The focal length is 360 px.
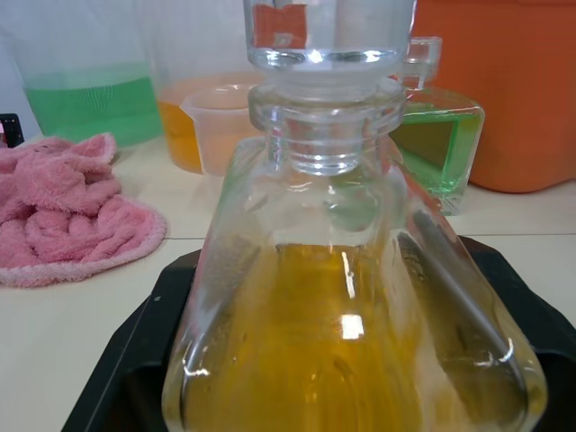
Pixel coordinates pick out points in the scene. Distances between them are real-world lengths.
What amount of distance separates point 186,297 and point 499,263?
6.3 centimetres

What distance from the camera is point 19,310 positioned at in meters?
0.20

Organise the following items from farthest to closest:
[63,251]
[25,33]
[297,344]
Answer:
[25,33], [63,251], [297,344]

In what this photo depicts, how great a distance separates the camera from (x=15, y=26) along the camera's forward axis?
1.079 feet

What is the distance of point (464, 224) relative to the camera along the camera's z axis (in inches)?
10.83

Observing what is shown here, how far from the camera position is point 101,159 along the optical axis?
33.9cm

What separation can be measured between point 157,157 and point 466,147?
1.025 ft

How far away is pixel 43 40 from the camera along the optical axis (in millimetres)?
329

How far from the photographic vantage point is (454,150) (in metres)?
0.25

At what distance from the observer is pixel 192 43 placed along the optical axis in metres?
0.30

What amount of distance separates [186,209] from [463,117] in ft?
0.72

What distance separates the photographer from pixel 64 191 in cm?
25.8

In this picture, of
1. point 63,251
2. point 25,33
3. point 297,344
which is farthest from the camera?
point 25,33

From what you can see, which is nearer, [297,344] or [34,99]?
[297,344]

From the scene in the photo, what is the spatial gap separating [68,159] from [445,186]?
0.29 metres

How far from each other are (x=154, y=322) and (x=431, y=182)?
23.9 centimetres

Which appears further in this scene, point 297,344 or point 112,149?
point 112,149

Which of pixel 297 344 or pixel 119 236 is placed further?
pixel 119 236

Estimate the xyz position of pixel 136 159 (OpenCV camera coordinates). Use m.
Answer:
(-0.165, -0.063, 0.400)

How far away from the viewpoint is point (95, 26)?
1.025 feet

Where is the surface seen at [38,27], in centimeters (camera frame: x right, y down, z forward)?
(-22.4, -17.2, 32.3)

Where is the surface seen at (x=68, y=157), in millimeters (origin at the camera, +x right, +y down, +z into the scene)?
(-168, -45, 277)

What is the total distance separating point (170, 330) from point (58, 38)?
1.215 ft
